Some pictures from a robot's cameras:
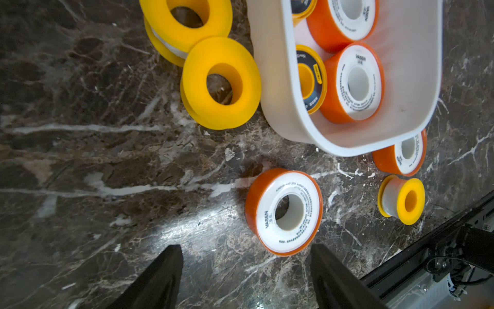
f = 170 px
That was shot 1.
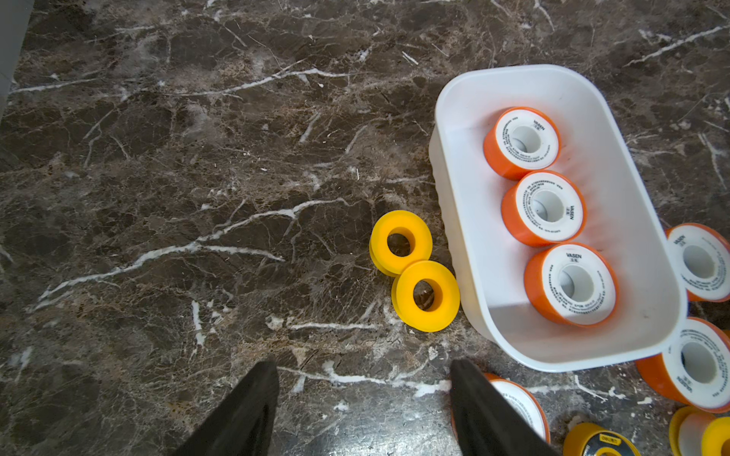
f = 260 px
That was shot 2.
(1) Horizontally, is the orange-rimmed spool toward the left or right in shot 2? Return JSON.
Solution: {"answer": "right"}
